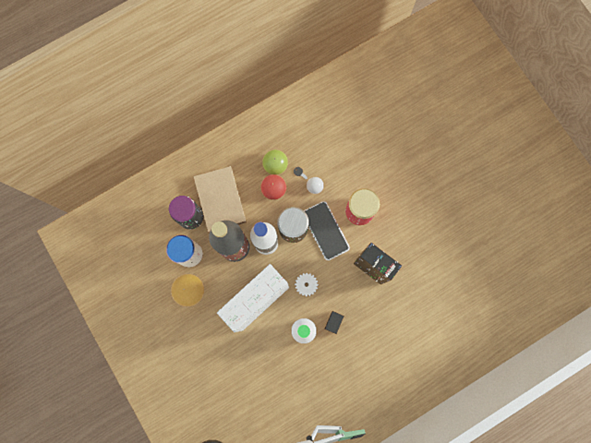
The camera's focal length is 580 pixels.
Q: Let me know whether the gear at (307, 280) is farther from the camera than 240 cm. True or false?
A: false
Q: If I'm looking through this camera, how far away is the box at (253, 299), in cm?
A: 126 cm
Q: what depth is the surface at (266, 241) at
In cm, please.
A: 131 cm
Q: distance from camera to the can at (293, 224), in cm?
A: 137 cm
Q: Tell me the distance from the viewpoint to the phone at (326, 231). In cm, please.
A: 147 cm
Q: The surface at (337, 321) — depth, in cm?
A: 141 cm
